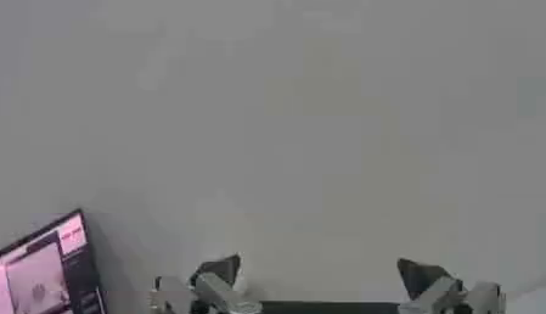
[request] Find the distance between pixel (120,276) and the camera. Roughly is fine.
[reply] 74 cm
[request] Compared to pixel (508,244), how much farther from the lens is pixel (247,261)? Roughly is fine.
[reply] 10 cm
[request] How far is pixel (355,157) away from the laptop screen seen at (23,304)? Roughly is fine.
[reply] 65 cm
